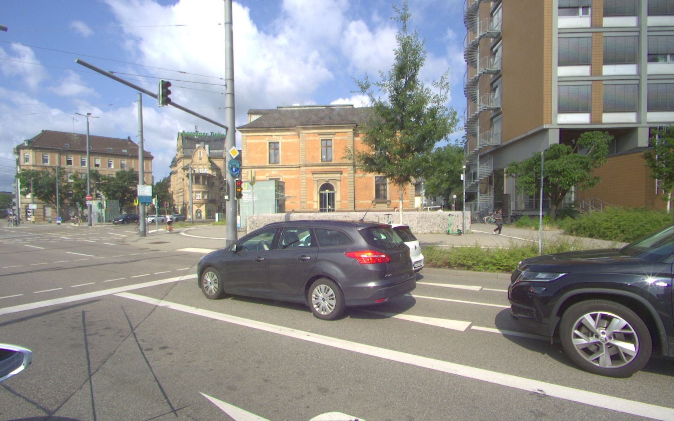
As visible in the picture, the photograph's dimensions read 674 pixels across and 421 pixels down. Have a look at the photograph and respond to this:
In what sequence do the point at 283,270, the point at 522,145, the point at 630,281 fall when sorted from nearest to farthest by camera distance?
the point at 630,281 < the point at 283,270 < the point at 522,145

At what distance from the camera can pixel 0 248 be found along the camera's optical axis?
674 inches

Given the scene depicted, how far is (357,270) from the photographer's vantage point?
16.2 ft

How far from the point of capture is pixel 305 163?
128 feet

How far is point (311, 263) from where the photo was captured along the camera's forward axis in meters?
5.33

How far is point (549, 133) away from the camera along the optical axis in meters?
27.1

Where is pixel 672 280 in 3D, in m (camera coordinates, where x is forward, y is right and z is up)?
(3.08, 2.99, -0.54)

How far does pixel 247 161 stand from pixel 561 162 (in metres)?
30.8

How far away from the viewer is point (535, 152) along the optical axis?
2586 cm

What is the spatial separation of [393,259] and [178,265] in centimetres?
882

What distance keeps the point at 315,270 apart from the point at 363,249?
79cm

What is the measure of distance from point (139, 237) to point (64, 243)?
4.92 metres

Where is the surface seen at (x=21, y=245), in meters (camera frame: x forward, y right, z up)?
(18.85, -17.27, -1.49)

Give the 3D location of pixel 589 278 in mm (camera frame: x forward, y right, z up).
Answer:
(3376, 2471, -583)

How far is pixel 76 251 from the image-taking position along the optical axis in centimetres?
1635

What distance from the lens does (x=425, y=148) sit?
434 inches

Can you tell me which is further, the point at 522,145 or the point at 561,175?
the point at 522,145

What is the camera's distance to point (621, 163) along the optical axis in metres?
24.7

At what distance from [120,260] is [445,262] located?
11706 millimetres

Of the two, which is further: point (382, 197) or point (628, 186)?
point (382, 197)

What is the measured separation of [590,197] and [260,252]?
1199 inches

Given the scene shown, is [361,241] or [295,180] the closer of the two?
[361,241]

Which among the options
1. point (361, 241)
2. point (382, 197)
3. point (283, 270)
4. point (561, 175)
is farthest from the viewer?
point (382, 197)
